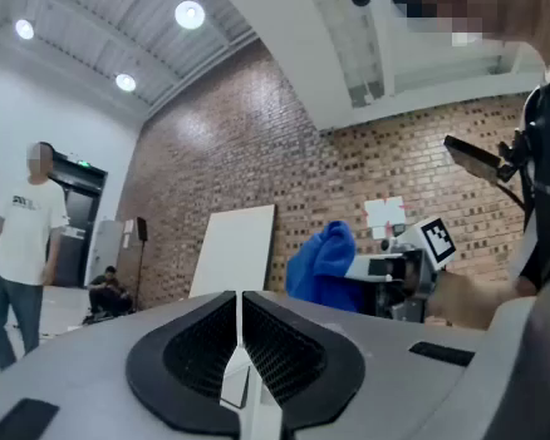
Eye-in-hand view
Of the spot at pixel (72,154) and the spot at pixel (399,183), the lower depth value goes to the spot at pixel (399,183).
In this image, the depth of the spot at pixel (72,134) is roughly 2.9 meters.
The image puts the spot at pixel (86,132) at a depth of 3.2 meters.
A straight line from the spot at pixel (239,201) to the spot at pixel (72,154) would be 5.0 meters long.
The spot at pixel (293,253) is at a depth of 1.8 meters.
